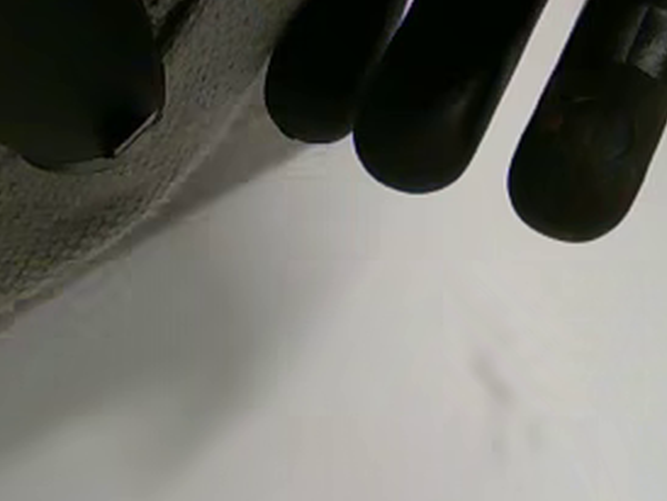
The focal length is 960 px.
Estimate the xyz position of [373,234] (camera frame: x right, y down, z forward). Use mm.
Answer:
(11, -5, 274)

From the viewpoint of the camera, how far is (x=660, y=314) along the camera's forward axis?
383 mm

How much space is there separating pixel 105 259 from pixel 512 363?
0.468ft

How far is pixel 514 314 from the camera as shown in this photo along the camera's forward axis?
0.309 metres

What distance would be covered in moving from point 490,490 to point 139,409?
0.371 ft

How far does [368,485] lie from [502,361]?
75 millimetres

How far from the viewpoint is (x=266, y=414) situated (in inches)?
8.73

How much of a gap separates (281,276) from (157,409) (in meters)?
0.054

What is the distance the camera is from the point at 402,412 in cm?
25.5

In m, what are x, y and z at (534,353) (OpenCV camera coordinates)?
(0.063, 0.032, 0.309)

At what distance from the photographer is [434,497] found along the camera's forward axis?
0.823 ft

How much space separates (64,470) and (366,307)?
10.1 centimetres

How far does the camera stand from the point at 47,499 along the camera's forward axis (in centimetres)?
17.7

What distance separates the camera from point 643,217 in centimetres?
40.7

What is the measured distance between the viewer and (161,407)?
202 millimetres

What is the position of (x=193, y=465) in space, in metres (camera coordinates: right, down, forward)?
(-0.030, 0.045, 0.203)

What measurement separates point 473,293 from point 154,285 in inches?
4.68

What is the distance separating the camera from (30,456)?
0.584 ft
